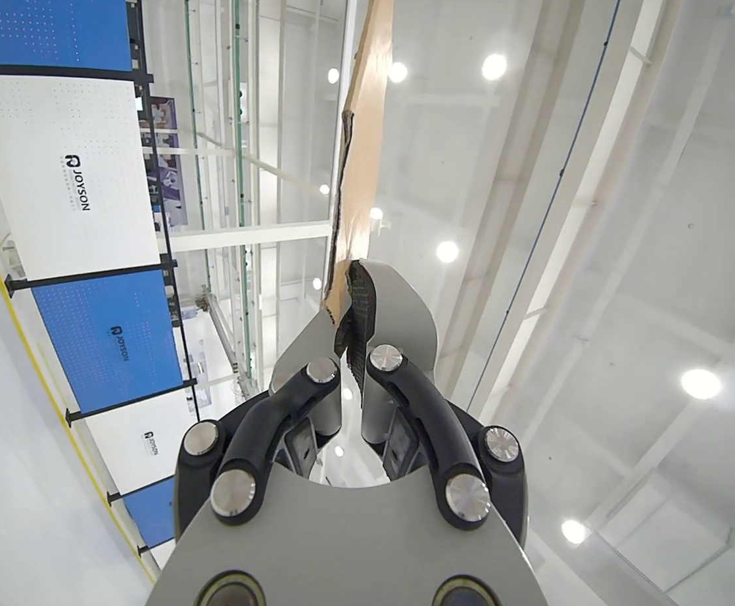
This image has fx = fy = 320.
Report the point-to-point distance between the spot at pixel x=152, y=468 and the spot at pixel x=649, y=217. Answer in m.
6.38 m
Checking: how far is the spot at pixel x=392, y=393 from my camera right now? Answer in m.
0.08 m
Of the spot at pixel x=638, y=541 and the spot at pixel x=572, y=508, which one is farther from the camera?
the spot at pixel x=572, y=508
